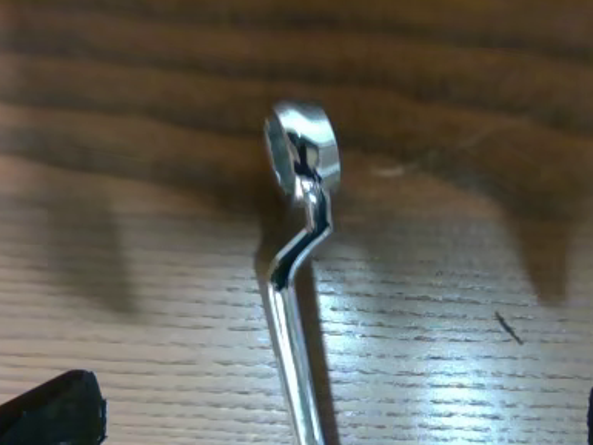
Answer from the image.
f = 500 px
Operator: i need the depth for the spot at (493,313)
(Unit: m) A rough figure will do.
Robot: Its depth is about 0.11 metres.
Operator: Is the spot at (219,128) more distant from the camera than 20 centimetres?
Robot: nope
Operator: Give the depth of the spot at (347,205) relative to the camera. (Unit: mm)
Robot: Approximately 103 millimetres.
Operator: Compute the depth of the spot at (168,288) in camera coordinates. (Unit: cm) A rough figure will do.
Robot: Roughly 11 centimetres from the viewpoint.
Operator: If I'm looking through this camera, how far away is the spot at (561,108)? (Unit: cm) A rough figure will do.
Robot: Roughly 9 centimetres.
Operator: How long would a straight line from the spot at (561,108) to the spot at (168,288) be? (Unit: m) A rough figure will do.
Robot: It comes to 0.09 metres.
